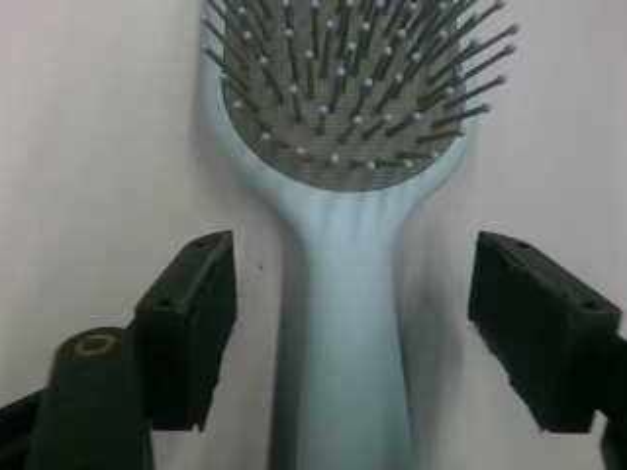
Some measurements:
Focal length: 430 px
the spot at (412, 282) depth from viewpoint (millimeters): 117
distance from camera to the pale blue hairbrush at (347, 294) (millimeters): 93
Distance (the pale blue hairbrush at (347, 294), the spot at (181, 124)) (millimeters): 72
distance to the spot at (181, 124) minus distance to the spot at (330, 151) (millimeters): 35
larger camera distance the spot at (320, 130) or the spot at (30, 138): spot at (30, 138)
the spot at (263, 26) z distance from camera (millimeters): 87
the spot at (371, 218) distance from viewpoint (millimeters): 98
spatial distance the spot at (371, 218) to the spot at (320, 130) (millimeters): 23
